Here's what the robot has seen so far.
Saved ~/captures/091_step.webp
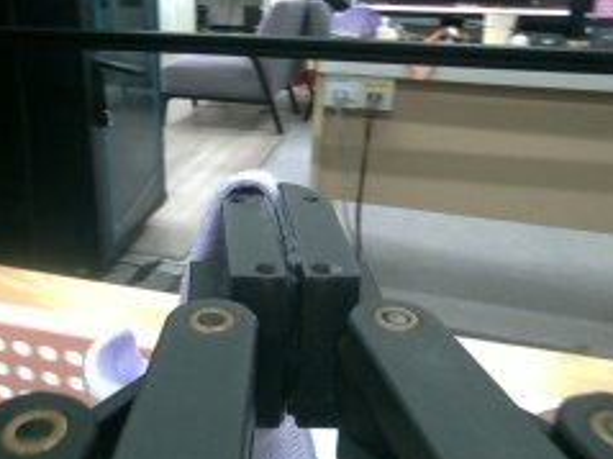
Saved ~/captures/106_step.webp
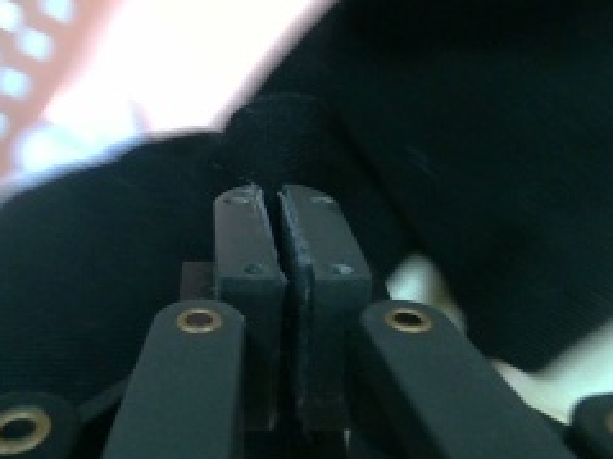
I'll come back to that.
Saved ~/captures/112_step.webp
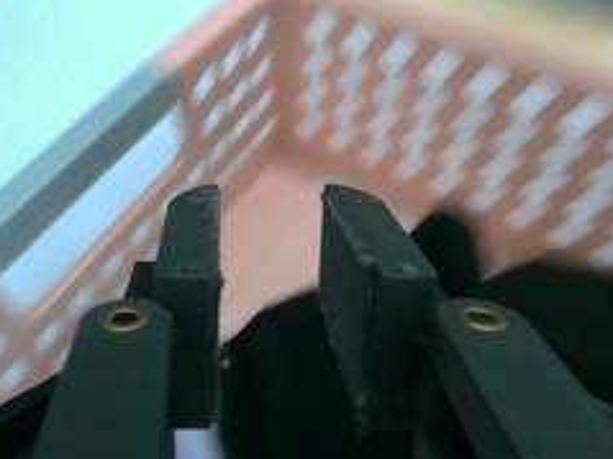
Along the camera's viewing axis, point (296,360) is 20cm out.
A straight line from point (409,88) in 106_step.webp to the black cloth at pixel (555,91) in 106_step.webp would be 3cm long.
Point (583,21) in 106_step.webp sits 12cm from the camera.
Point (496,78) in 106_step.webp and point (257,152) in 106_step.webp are 5cm apart.
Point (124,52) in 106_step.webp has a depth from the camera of 18cm.
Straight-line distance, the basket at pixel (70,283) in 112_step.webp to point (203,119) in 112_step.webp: 7cm.
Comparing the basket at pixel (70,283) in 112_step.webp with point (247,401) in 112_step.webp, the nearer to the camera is the basket at pixel (70,283) in 112_step.webp.
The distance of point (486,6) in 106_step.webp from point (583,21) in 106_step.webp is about 2cm.
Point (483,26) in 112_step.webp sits 17cm from the camera.
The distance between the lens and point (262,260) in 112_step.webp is 21cm.
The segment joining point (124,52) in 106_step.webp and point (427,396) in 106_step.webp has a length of 16cm.
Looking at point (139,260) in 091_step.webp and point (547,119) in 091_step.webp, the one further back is point (139,260) in 091_step.webp.
